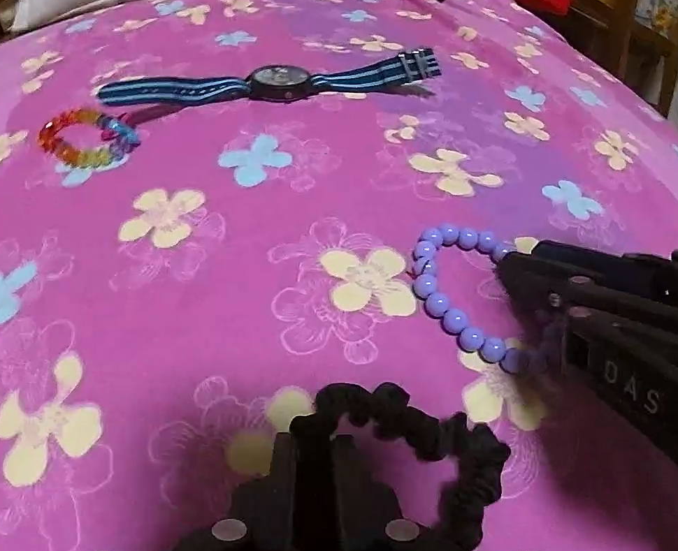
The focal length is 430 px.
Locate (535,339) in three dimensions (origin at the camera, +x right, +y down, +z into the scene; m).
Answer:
(0.082, 0.024, 0.163)

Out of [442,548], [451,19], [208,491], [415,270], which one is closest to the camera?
[442,548]

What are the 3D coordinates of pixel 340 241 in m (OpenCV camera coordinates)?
(0.001, -0.014, 0.183)

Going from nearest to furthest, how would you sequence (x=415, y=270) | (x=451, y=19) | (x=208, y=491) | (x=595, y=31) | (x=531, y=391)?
(x=208, y=491) → (x=531, y=391) → (x=415, y=270) → (x=451, y=19) → (x=595, y=31)

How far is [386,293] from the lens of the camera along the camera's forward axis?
16.8cm

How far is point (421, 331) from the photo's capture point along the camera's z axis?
15.8 centimetres

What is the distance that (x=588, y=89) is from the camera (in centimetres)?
39.7

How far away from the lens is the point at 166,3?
1.403 ft

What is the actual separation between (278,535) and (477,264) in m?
0.147

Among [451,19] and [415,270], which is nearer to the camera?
[415,270]

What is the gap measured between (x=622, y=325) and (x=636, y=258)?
76 millimetres

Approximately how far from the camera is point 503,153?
25.3cm

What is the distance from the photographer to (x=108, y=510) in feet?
0.335

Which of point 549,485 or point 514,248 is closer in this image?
point 549,485

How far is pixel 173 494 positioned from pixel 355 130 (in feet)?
0.691

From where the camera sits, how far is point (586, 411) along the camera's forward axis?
144 mm

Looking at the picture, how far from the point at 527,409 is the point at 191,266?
0.463 ft

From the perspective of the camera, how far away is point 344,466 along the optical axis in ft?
0.318

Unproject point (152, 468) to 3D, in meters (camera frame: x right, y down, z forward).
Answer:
(-0.058, 0.058, 0.113)

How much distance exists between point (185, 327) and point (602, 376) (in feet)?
0.437

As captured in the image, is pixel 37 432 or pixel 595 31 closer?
pixel 37 432

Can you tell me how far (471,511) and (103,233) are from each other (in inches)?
7.24

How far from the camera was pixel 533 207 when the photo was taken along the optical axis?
0.221 meters
